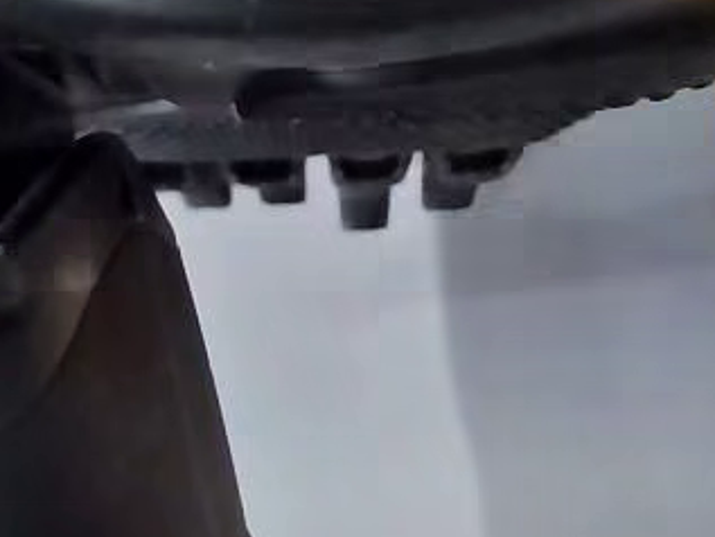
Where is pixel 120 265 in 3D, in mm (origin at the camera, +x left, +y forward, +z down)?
(25, 69, 0)

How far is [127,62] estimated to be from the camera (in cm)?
6.1

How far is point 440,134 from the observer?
0.283 feet

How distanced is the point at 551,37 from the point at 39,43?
1.78 inches

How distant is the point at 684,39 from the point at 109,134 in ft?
0.190

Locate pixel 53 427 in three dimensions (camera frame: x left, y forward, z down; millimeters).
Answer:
(27, 58, 14)

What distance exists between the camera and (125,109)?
0.243 ft

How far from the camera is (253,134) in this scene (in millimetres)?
84

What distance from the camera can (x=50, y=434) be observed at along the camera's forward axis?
5.7 centimetres

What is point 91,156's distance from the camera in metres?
0.069

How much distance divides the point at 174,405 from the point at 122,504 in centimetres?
1.3

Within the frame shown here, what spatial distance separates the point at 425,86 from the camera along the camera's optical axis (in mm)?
73

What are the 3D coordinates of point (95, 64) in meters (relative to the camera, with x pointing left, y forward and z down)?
(0.026, 0.065, -0.020)

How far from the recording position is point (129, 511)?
0.065 meters

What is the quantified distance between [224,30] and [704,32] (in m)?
0.043

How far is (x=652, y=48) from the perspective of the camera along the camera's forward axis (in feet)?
0.221

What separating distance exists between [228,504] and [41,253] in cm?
4.4
